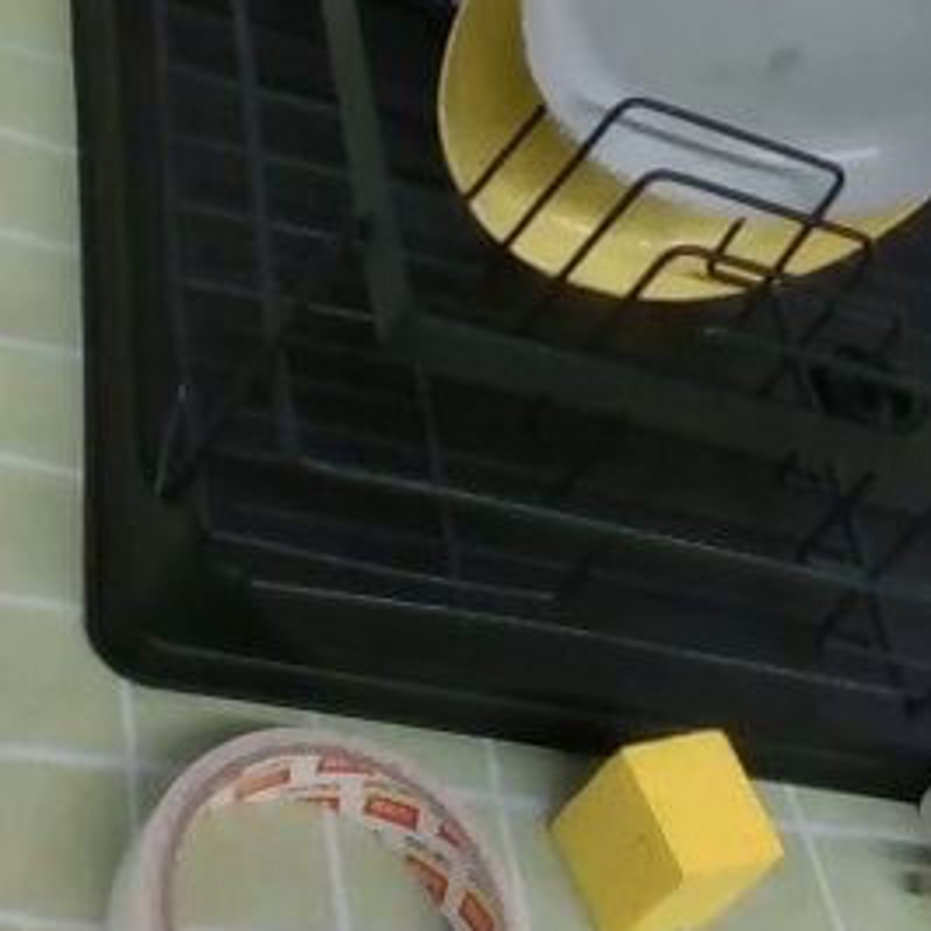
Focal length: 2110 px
(1) The yellow cube width? Answer in centimeters.
Solution: 5.0 cm
(2) Taking depth into account, what's the distance between the rack at column 876, row 512 and the yellow cube at column 666, row 834? Answer in centimeters.
Solution: 20.1 cm
(3) Which is more close to camera, the rack or the yellow cube?
Solution: The yellow cube
